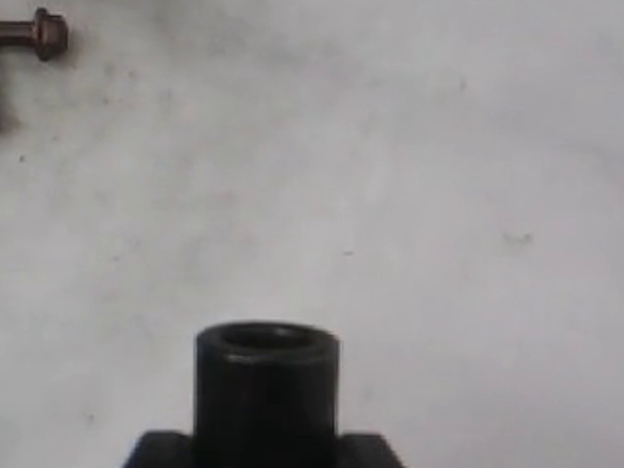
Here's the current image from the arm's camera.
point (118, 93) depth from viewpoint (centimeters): 37
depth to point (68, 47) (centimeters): 38
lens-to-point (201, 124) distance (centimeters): 37
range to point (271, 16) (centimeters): 38
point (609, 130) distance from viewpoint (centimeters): 39
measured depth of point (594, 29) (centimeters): 39
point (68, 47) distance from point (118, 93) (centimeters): 3
